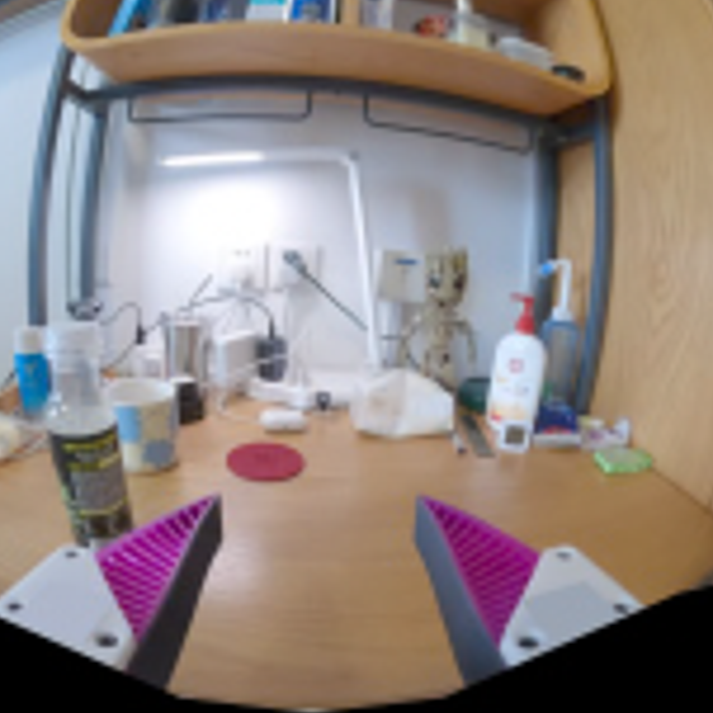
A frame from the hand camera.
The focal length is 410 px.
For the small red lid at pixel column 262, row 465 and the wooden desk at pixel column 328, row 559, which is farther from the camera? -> the small red lid
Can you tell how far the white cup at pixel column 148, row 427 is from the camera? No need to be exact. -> about 0.37 m
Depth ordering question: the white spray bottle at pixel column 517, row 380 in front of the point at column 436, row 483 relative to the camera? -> no
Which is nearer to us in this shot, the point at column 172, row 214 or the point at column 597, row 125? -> the point at column 597, row 125
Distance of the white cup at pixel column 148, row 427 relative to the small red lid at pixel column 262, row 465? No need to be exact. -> about 0.13 m
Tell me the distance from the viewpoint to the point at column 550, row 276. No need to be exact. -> about 0.72 m
